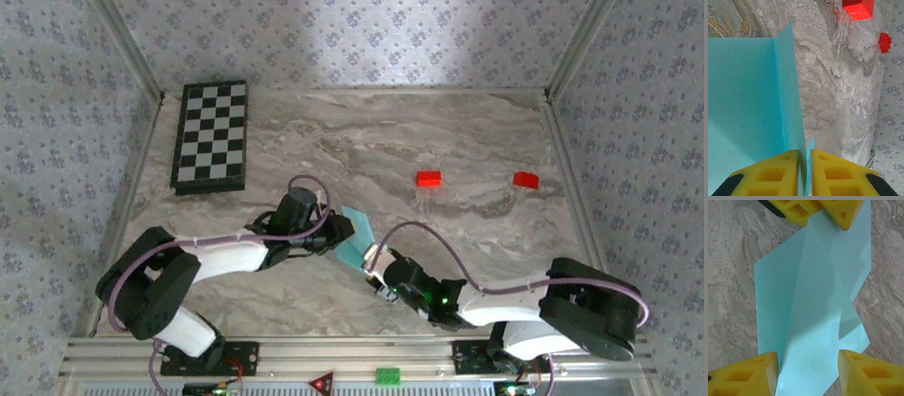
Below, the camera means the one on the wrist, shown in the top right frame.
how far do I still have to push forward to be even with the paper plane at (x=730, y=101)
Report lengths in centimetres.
Around 3.3 cm to go.
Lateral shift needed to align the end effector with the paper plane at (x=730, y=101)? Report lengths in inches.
Should be 2.1 in to the left.
